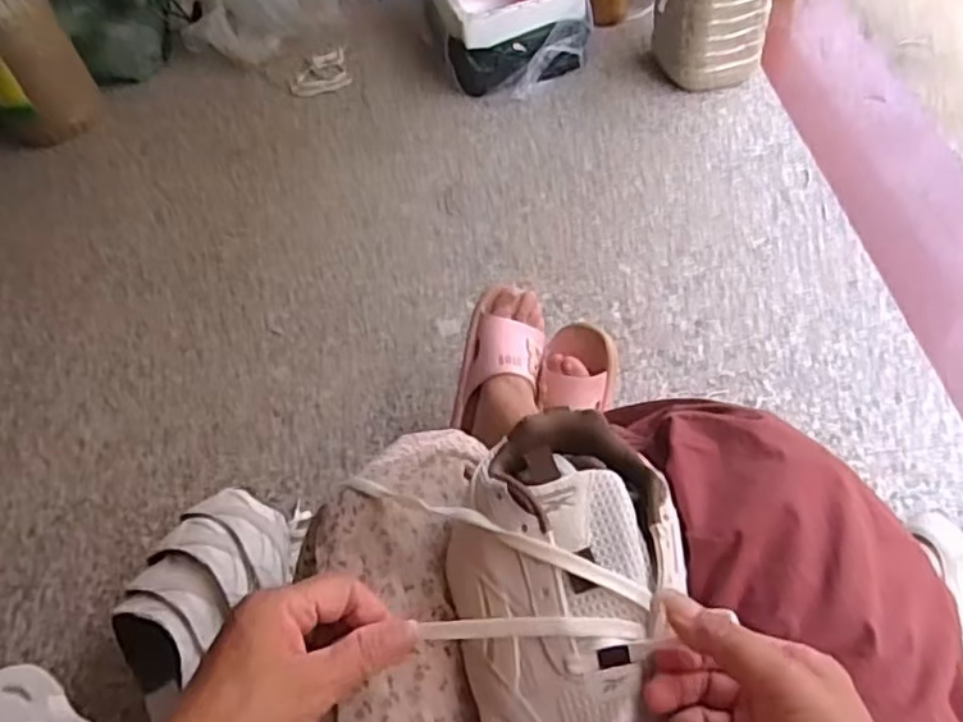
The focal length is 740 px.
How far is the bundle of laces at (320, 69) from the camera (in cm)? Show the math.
Opposite edges: (289, 88), (348, 68)
True size ≈ 13.2 cm
Size in pixels = sqrt((348 - 289)^2 + (88 - 68)^2) = 62 px
Depth = focal length * true size / size in pixels = 740 * 13.2 / 62 = 157.5 cm
